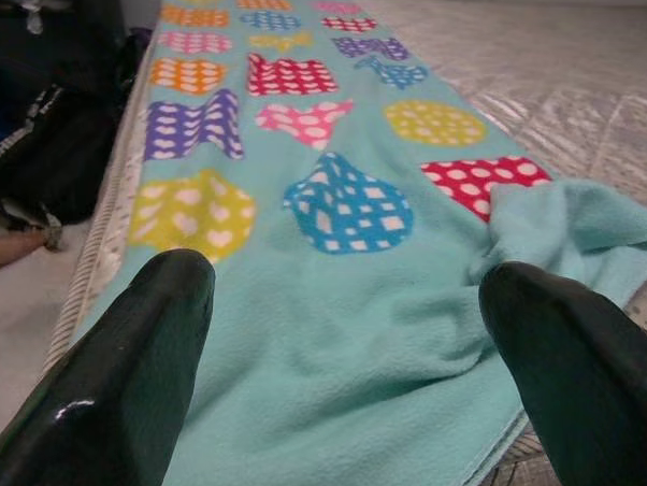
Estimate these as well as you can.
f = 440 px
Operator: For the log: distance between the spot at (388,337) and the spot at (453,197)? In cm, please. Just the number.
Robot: 20.6
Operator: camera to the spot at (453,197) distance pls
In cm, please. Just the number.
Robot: 42.2
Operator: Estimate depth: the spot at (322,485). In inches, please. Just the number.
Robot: 8.0
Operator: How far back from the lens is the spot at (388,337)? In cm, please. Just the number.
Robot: 26.4
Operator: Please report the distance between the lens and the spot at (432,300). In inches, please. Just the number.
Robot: 11.2
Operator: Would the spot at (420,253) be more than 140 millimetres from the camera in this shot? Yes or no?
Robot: Yes
